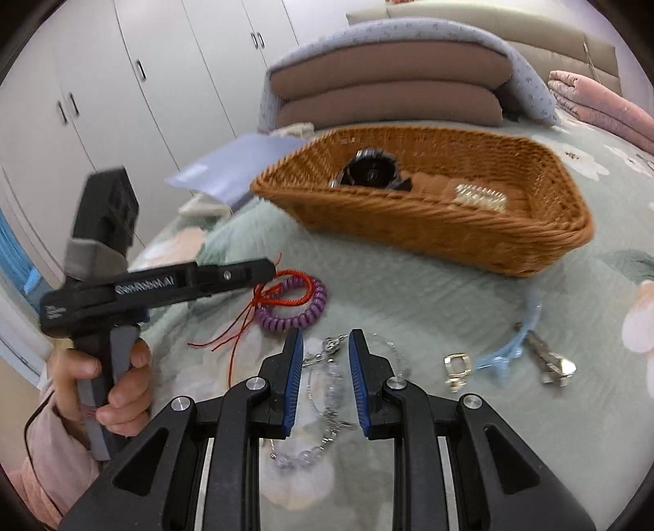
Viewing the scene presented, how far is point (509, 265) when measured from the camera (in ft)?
0.46

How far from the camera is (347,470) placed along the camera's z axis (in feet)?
0.33

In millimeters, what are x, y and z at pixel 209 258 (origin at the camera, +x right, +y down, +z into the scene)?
(-140, -17, 278)

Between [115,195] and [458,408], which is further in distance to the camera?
[115,195]

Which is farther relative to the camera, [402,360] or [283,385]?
[402,360]

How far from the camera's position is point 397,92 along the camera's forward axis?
45.9 centimetres

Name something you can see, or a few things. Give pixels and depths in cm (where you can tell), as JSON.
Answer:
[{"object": "silver buckle", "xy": [455, 367], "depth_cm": 12.4}, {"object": "silver clip", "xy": [551, 366]}, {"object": "black watch", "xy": [370, 172], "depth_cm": 22.6}, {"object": "wicker basket", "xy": [409, 229], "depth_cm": 16.9}, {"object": "light blue strap", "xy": [511, 346], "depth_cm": 11.1}, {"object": "clear-bead chain bracelet", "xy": [331, 394]}]

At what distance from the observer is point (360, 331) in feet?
0.41

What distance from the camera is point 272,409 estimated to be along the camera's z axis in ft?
0.23

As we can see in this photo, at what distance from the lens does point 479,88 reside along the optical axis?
38.2cm

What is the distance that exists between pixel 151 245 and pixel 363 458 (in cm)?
47.0

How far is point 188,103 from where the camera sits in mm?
907

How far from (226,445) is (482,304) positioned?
0.16 m

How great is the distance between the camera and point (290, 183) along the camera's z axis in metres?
0.26

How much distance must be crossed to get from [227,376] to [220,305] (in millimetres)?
75

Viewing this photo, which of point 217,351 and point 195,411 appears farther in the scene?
point 217,351

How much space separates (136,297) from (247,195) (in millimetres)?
290

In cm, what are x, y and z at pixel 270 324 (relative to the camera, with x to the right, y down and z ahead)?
(-4.0, 3.8, 17.7)
